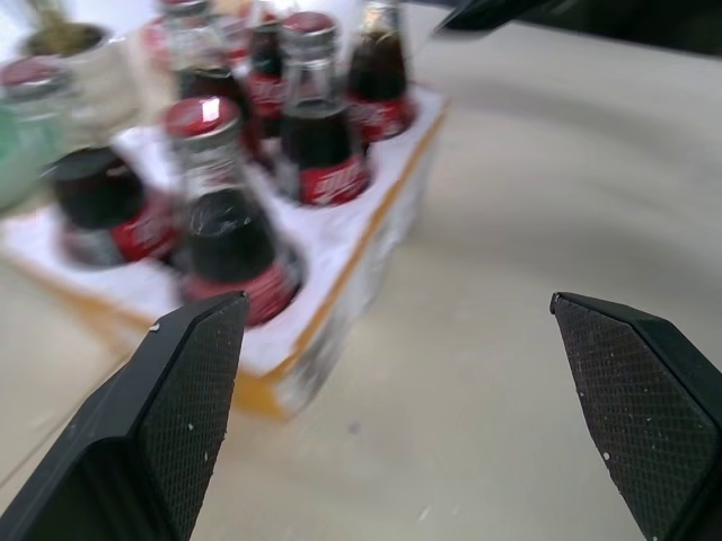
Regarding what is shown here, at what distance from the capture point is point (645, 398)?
70 millimetres

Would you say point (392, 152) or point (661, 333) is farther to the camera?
point (392, 152)

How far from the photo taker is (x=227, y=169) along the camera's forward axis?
0.571 feet

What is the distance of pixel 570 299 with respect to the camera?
9.8 centimetres

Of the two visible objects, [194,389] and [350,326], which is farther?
[350,326]

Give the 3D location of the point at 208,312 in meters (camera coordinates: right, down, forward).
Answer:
(-0.029, 0.008, 0.083)

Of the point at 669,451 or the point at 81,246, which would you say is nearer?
the point at 669,451

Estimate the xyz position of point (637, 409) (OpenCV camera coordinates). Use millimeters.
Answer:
(45, 23, 72)

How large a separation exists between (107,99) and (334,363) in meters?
0.38

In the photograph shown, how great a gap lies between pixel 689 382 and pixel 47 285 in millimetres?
274

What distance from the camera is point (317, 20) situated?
0.22 metres

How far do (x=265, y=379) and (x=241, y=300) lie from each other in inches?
4.16

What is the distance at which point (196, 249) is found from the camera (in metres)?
0.19

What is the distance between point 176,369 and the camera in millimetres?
66

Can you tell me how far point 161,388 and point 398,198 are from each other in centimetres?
24.1

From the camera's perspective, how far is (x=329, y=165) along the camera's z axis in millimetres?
246

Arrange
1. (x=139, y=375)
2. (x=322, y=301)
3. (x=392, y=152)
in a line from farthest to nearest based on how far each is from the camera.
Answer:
(x=392, y=152) → (x=322, y=301) → (x=139, y=375)

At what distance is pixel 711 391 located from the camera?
62 mm

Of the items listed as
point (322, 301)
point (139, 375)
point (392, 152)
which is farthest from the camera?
point (392, 152)

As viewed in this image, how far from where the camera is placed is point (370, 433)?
10.30 inches

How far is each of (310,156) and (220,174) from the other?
78 mm

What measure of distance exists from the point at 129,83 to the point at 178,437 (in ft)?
1.64

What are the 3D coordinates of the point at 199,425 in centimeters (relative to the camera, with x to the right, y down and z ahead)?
(-2.7, 2.5, 7.3)
